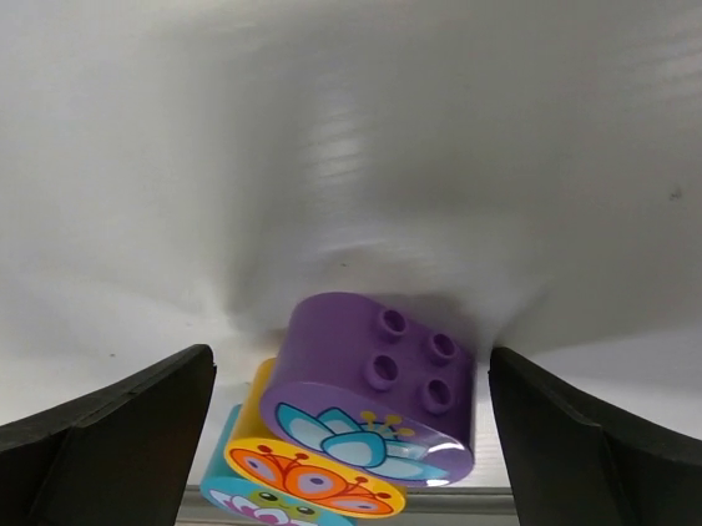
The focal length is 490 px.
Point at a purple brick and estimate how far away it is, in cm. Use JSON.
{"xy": [370, 389], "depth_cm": 11.8}
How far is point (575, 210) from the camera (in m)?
0.108
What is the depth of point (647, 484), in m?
0.066
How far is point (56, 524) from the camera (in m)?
0.076
